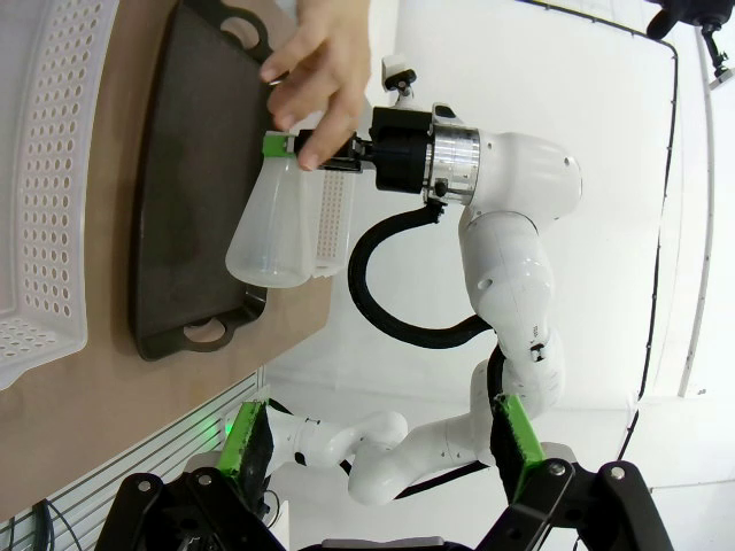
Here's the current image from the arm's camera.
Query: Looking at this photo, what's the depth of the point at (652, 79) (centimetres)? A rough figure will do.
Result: 137 centimetres from the camera.
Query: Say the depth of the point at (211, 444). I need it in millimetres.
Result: Its depth is about 789 millimetres.
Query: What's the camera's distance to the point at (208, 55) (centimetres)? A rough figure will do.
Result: Roughly 42 centimetres.
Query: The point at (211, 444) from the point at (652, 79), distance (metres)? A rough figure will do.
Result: Estimated: 2.10 metres.
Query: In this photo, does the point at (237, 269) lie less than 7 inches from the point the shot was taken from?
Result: No
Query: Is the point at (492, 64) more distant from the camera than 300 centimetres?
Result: No
